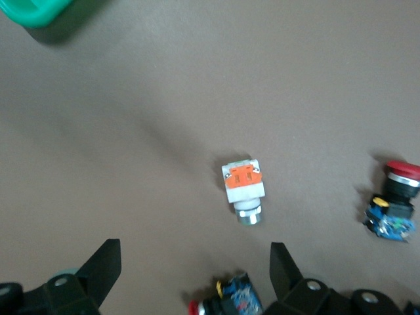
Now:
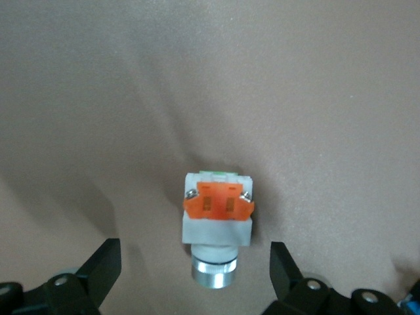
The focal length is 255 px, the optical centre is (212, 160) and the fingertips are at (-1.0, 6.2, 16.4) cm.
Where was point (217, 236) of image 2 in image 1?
[246, 195]
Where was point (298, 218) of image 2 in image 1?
[290, 176]
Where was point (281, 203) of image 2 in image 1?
[278, 170]
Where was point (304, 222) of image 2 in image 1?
[295, 177]
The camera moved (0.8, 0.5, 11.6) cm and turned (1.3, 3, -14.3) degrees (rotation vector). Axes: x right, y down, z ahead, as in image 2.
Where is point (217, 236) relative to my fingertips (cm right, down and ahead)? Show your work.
Match in image 1: (246, 195)
Lens distortion: small
Without the rotation = (246, 195) rotated by (-1.3, -3, 14.3) degrees = (222, 206)
Parallax in y = 206 - 236 = -30 px
Pixels from centre = 206 - 160 = 46 px
Depth = (focal length * move down - pixels from centre * move ahead) / parallax = (255 * 0.5 - 46 * 11.6) / (-30) = (127.5 - 533.6) / (-30) = -406.1 / (-30) = 13.5 cm
Right of the camera = (x - centre x) * depth / focal length = (217 - 212) * 13.5 / 255 = 0.3 cm
Down from the camera = (y - centre y) * depth / focal length = (236 - 160) * 13.5 / 255 = 4.0 cm
Offset = (right, down, depth) - fingertips = (0.3, 4.0, 13.5) - (-1.0, 6.2, 16.4) = (1.3, -2.2, -2.9) cm
Between the fingers? no
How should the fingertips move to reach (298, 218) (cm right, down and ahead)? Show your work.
Match in image 1: (290, 176)
Lens distortion: small
Without the rotation = (290, 176) rotated by (-1.3, -3, 14.3) degrees = (269, 198)
Parallax in x = 269 - 298 = -29 px
Pixels from centre = 269 - 212 = 57 px
Depth = (focal length * move right - pixels from centre * move ahead) / parallax = (255 * 0.8 - 57 * 11.6) / (-29) = (204 - 661.2) / (-29) = -457.2 / (-29) = 15.8 cm
Right of the camera = (x - centre x) * depth / focal length = (298 - 212) * 15.8 / 255 = 5.3 cm
Down from the camera = (y - centre y) * depth / focal length = (218 - 160) * 15.8 / 255 = 3.6 cm
Offset = (right, down, depth) - fingertips = (5.3, 3.6, 15.8) - (-1.0, 6.2, 16.4) = (6.3, -2.6, -0.6) cm
Between the fingers? no
